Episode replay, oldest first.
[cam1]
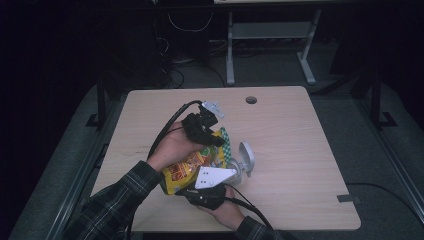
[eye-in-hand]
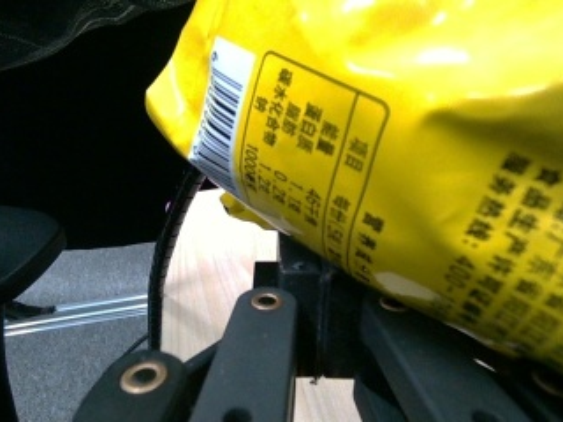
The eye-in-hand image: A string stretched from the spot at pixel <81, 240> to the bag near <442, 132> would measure 46.3 in.
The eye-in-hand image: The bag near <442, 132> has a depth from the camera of 2.0 in.
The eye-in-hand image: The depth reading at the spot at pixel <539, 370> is 2.4 in.
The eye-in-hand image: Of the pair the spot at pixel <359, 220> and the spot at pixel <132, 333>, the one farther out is the spot at pixel <132, 333>.
